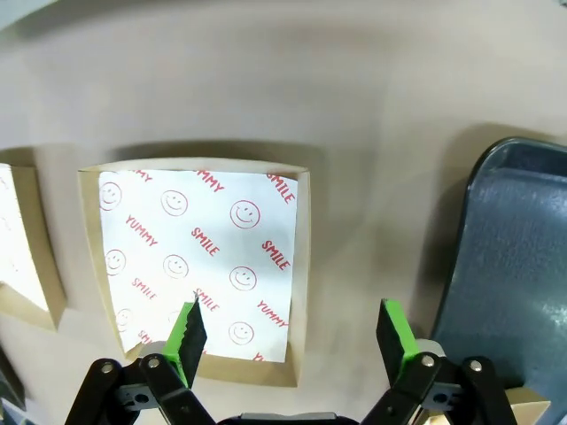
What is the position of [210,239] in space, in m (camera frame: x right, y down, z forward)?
(-0.046, 0.012, 0.189)

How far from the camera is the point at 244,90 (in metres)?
0.159

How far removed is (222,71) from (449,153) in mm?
131

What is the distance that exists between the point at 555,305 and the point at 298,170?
223 mm

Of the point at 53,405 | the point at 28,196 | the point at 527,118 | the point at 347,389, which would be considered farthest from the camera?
the point at 53,405

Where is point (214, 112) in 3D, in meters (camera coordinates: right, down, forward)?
(-0.039, -0.058, 0.164)

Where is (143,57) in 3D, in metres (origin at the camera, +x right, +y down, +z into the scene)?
(-0.083, -0.093, 0.155)

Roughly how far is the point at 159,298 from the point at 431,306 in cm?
18.6

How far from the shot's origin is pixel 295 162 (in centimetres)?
17.1

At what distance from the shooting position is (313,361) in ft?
0.718

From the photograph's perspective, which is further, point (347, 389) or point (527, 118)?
point (347, 389)

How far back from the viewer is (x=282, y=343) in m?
0.212

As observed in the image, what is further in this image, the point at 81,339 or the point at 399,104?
the point at 81,339

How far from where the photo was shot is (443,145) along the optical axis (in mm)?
160

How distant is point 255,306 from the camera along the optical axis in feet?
0.665

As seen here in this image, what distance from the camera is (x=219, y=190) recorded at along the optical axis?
6.99 inches

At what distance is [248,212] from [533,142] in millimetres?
161

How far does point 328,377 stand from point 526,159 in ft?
0.659

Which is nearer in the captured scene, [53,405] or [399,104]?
[399,104]

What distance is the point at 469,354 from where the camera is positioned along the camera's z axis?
0.201 metres

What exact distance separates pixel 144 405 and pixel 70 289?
0.190m

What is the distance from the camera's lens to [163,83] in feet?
0.526

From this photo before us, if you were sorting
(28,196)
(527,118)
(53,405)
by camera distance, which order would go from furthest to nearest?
(53,405) → (28,196) → (527,118)
